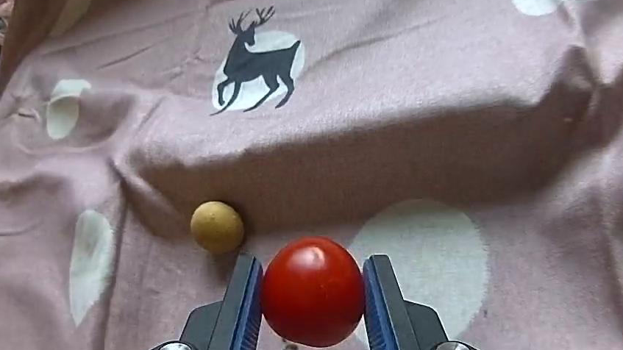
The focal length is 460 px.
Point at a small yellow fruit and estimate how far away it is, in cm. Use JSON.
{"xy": [215, 226], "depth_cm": 22.1}
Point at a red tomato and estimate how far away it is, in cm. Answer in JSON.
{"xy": [314, 290], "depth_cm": 10.5}
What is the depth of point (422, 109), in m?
0.192
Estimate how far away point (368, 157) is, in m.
0.205
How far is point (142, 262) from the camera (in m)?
0.236
